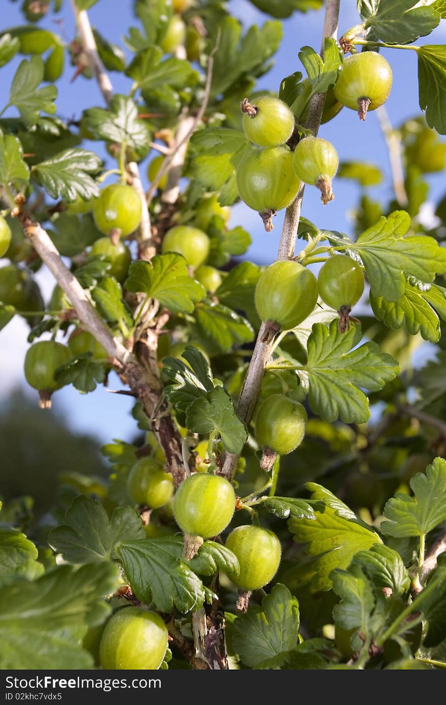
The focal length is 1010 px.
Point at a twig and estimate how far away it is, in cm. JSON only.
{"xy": [115, 350], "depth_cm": 28.8}
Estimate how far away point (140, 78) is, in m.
0.36
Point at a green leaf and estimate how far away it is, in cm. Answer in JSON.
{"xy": [327, 540], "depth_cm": 26.9}
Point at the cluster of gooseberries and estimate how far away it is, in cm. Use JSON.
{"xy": [311, 151], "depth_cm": 23.6}
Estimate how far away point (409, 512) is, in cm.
25.3
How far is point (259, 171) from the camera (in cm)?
24.5
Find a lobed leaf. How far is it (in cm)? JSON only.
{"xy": [94, 531], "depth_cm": 26.4}
